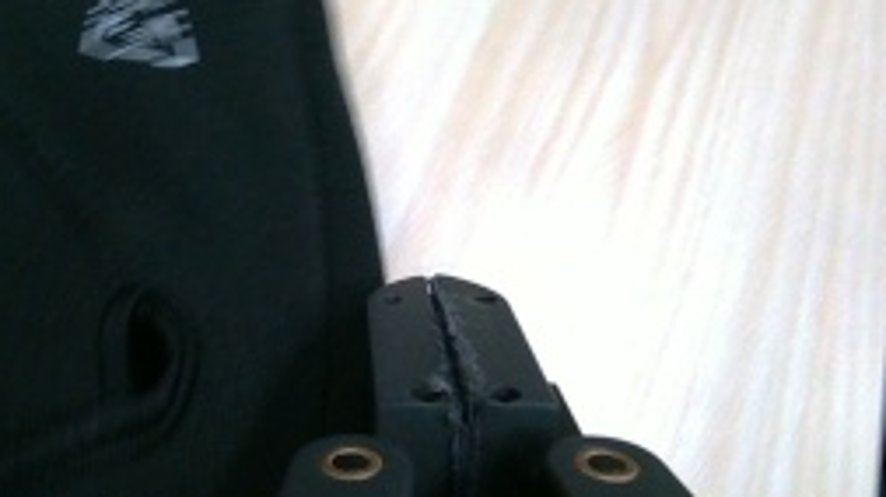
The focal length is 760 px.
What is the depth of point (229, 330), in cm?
10.7
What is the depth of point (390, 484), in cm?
6.9
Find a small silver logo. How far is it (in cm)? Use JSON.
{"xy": [138, 29], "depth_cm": 12.7}
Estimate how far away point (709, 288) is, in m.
0.156
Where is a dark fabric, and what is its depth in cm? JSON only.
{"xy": [1, 260], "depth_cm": 9.9}
